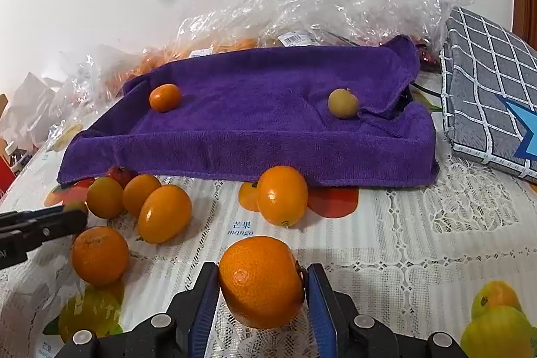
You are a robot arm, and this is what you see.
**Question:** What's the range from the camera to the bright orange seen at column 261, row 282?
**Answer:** 10.1cm

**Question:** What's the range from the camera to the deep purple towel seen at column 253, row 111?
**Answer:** 26.2cm

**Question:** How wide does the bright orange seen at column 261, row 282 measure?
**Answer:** 3.3cm

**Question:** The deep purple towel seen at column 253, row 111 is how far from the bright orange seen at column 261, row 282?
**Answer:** 20.3cm

